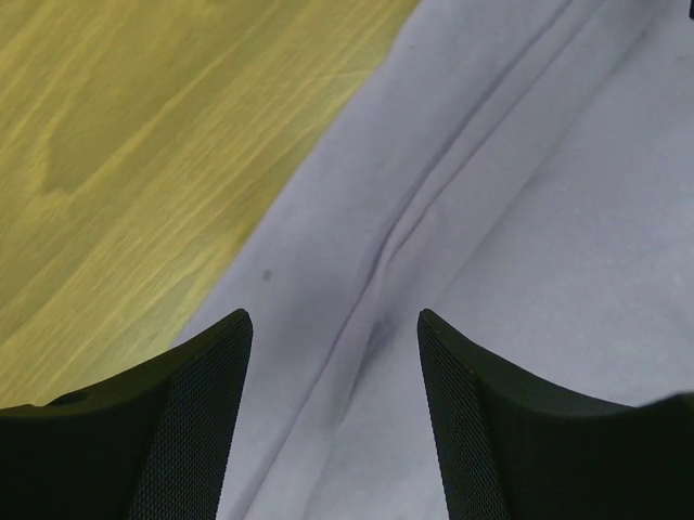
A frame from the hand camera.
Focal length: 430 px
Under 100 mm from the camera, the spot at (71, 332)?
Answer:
Nope.
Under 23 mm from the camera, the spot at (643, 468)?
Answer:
Nope.
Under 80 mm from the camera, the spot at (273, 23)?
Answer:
Nope.
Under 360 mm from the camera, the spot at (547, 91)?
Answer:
Yep.
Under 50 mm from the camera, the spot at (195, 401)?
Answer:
Nope.
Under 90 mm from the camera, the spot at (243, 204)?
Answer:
Nope.
